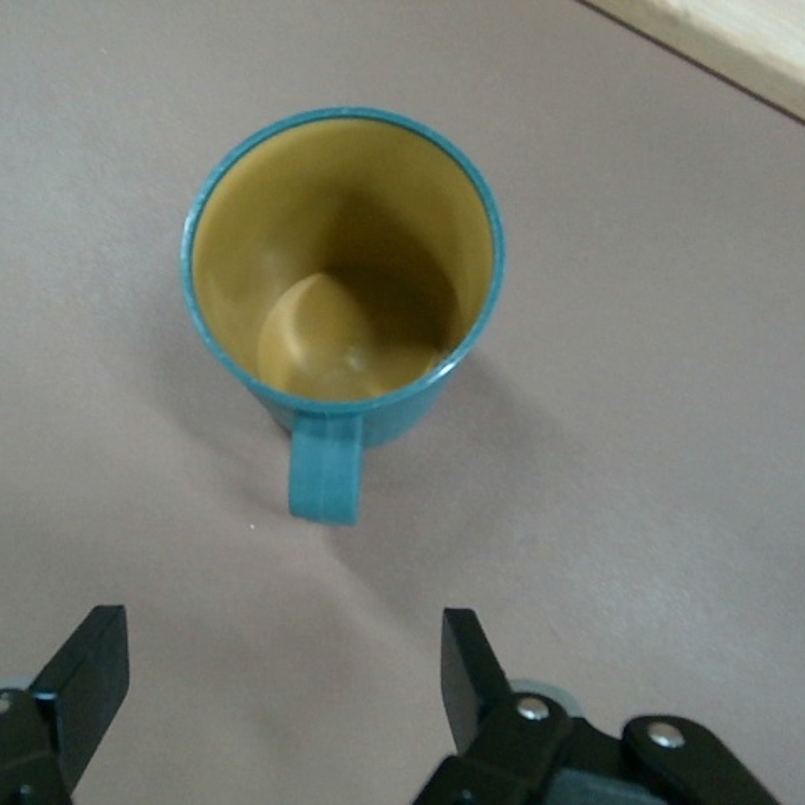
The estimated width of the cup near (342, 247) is 8.0 centimetres.
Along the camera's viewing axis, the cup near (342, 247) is 24.6 centimetres out.
